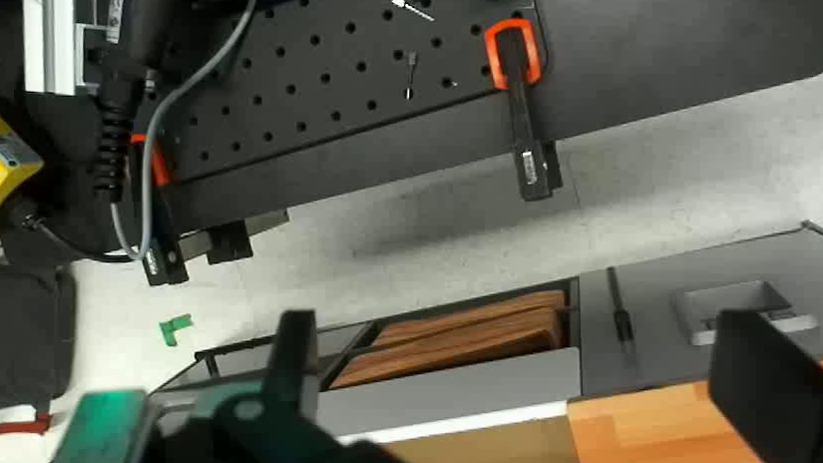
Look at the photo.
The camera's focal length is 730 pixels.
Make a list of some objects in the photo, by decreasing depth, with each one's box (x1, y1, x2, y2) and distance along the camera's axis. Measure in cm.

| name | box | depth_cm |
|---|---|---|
| orange and black clamp | [129, 135, 190, 286] | 58.0 |
| orange and black clamp | [485, 19, 563, 202] | 44.5 |

